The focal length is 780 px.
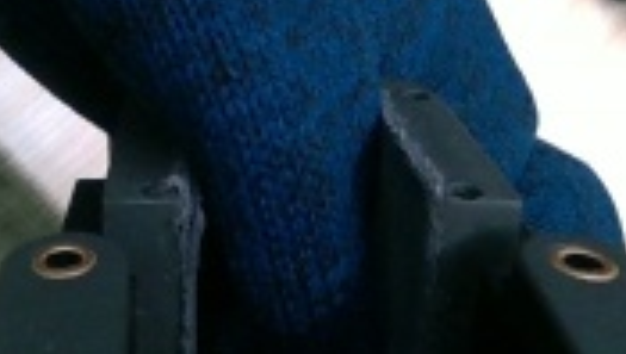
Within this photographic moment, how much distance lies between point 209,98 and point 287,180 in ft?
0.041

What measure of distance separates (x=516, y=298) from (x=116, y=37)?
1.92 inches

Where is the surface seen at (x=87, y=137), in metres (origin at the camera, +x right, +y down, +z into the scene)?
(-0.120, -0.020, 0.401)

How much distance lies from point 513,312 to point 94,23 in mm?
52

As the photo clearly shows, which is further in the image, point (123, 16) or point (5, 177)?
point (5, 177)

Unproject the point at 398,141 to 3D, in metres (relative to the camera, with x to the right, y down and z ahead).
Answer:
(0.009, -0.004, 0.090)

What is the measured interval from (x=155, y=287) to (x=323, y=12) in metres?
0.041

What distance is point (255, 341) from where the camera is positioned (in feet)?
0.314

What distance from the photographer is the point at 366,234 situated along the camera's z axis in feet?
0.309

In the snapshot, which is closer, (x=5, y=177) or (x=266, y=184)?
(x=266, y=184)

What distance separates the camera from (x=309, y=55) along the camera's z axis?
0.300 feet

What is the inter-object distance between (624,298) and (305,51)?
4.2 cm

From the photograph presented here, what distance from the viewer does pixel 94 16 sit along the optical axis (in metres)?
0.083

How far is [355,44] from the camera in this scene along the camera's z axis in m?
0.102

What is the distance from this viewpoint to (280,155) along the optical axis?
86mm

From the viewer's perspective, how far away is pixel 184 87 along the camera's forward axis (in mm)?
84

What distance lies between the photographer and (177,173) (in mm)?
83

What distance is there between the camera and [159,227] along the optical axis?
77mm

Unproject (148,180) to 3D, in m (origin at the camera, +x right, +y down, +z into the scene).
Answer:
(-0.017, 0.000, 0.081)
